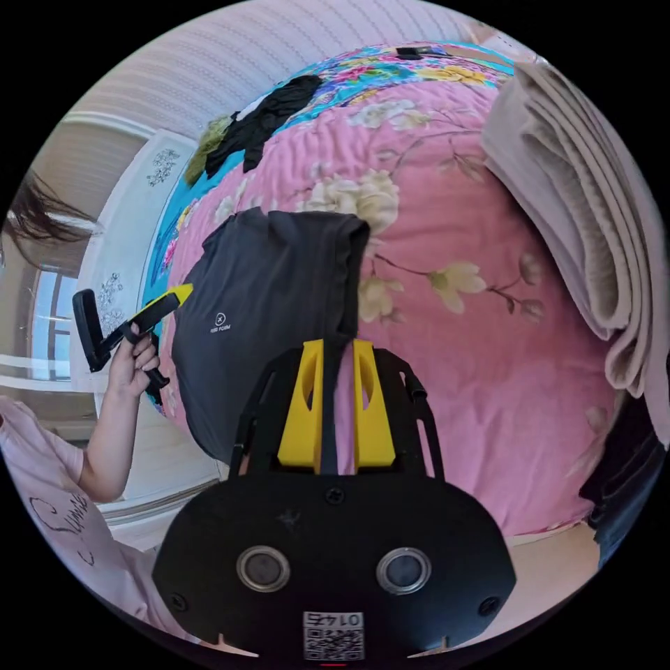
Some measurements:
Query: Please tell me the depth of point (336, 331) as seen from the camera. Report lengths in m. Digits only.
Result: 0.217
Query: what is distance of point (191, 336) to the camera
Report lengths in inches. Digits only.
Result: 15.3
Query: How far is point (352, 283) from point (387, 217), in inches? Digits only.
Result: 3.7
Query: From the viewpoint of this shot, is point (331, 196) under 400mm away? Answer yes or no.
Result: yes
